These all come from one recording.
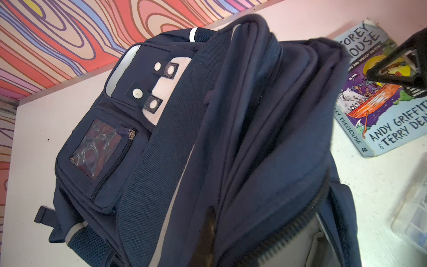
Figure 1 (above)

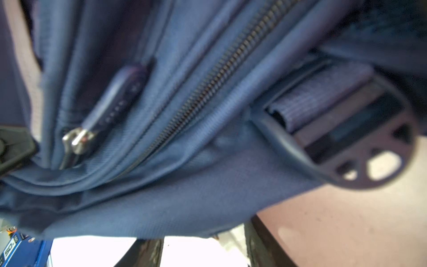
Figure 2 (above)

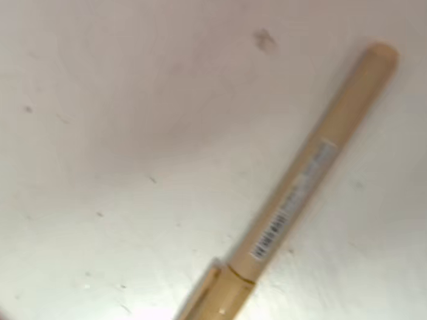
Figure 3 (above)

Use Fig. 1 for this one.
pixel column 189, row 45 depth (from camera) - 276 mm
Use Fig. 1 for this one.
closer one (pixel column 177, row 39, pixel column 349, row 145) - Pixel column 349, row 145
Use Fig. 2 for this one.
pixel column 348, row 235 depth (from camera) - 78 mm
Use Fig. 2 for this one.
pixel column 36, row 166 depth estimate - 74 mm
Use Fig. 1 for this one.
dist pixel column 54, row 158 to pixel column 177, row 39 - 363 mm
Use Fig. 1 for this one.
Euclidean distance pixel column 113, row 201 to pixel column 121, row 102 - 159 mm
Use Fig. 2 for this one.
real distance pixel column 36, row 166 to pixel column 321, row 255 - 155 mm
